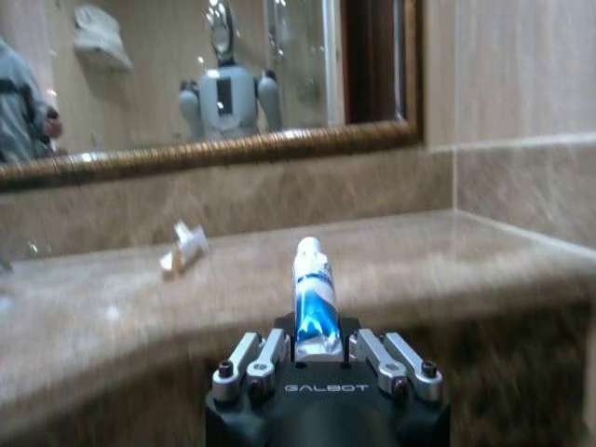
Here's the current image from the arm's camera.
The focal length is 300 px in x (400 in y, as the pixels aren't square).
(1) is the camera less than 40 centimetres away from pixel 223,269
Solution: no
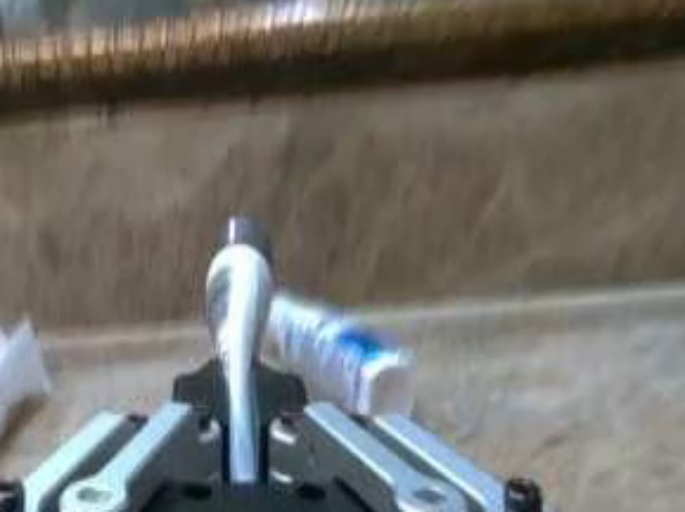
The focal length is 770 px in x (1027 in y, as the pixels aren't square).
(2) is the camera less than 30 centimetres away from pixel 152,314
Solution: no
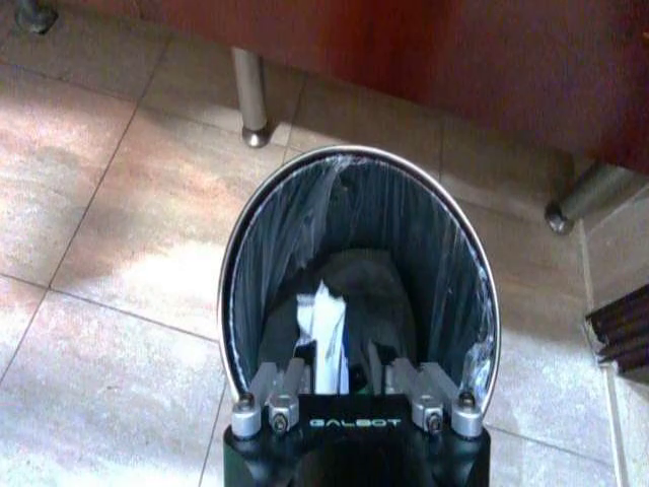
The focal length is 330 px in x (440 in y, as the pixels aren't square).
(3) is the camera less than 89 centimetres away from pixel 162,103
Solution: yes
